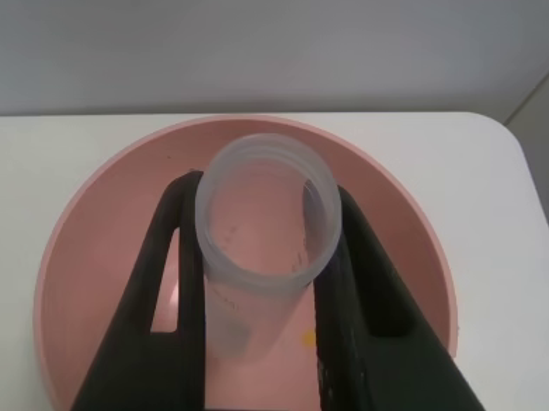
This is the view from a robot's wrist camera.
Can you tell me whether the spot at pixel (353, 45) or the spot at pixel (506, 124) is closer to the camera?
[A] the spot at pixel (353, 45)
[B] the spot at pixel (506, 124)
[A]
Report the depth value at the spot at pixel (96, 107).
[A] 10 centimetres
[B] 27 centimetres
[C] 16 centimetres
[B]
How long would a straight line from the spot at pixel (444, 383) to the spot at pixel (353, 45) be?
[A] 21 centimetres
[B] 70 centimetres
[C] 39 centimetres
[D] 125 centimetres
[A]
